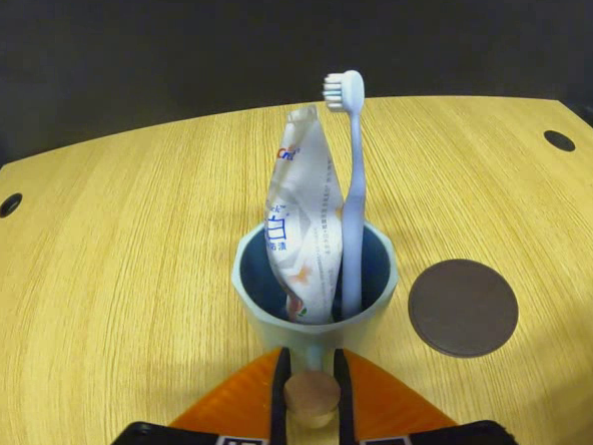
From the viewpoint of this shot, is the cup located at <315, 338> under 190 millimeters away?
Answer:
Yes.
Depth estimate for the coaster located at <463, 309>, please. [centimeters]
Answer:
The camera is 21.5 centimeters from the coaster located at <463, 309>.
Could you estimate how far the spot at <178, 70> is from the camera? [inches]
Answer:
The camera is 13.9 inches from the spot at <178, 70>.
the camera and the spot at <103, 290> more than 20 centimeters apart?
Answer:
Yes.
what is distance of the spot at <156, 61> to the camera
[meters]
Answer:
Its depth is about 0.334 meters.
